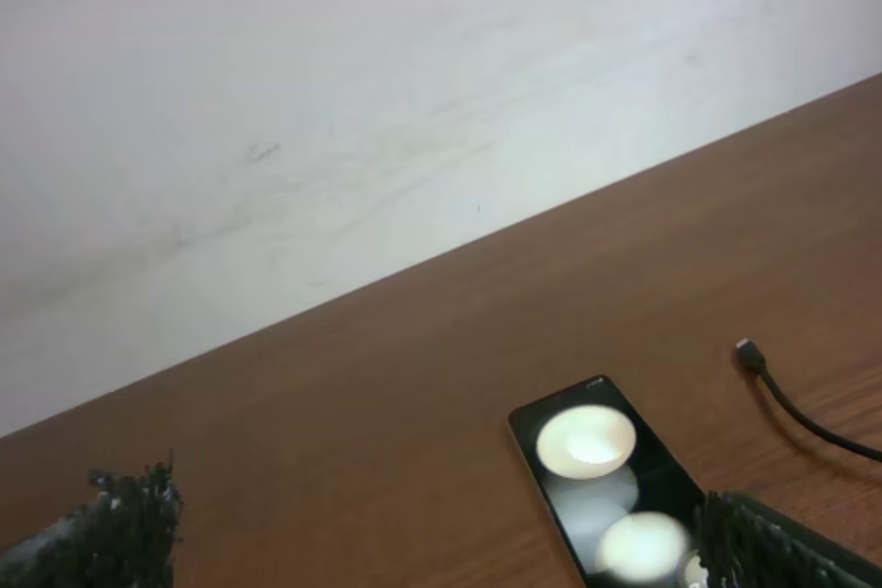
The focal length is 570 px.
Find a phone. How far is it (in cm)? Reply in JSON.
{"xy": [622, 496], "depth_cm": 28.6}
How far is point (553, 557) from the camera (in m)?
0.278
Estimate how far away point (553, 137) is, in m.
0.604
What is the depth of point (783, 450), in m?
0.285
